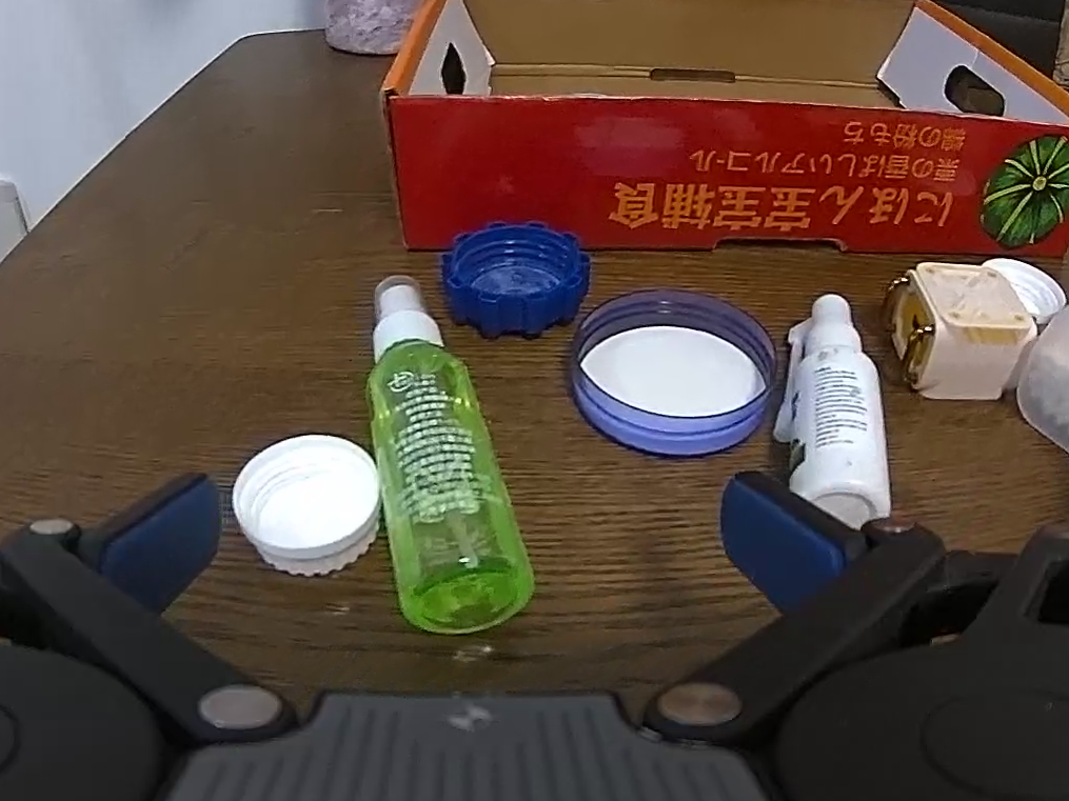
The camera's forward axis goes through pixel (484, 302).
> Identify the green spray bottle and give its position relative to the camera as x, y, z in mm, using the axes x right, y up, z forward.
[-8, -44, 194]
